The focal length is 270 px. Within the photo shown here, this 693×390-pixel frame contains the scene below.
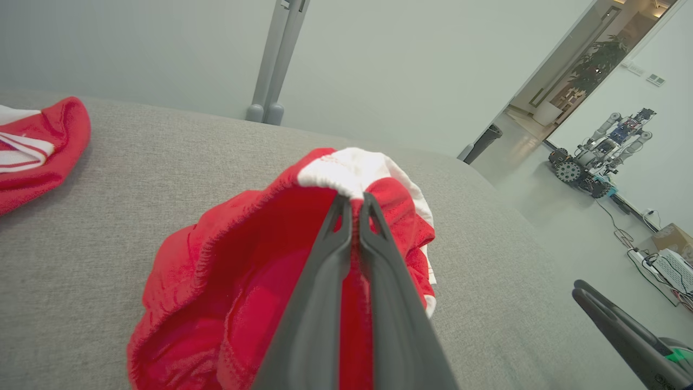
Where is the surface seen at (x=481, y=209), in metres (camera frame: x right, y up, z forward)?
(0.235, -0.040, 0.457)

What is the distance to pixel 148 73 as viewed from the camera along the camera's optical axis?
0.484 meters

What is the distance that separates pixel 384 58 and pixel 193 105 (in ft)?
1.568

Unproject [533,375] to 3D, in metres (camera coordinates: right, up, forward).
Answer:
(0.190, -0.191, 0.256)

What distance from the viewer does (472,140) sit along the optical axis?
1159mm

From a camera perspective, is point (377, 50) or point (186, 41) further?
point (377, 50)

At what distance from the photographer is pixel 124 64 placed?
1.501 feet

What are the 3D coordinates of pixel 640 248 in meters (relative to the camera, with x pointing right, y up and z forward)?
(2.432, -0.513, 2.046)

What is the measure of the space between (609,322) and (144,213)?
390mm

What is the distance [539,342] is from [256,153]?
39.0 centimetres

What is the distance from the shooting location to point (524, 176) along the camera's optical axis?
2.252 m

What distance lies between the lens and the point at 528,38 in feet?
2.781

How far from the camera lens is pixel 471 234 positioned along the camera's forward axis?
0.378 metres

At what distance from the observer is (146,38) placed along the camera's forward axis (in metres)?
0.446

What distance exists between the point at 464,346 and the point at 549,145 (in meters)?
4.321

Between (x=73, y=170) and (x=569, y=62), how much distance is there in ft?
17.116

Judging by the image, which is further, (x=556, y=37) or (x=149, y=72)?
(x=556, y=37)

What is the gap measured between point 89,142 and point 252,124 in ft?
0.630

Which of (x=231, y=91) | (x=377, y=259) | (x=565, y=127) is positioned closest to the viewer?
(x=377, y=259)

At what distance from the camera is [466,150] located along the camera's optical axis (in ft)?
3.908

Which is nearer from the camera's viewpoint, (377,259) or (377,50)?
(377,259)

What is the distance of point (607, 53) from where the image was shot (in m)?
3.240

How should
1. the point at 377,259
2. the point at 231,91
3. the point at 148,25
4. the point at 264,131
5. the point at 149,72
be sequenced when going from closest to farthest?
1. the point at 377,259
2. the point at 264,131
3. the point at 148,25
4. the point at 149,72
5. the point at 231,91
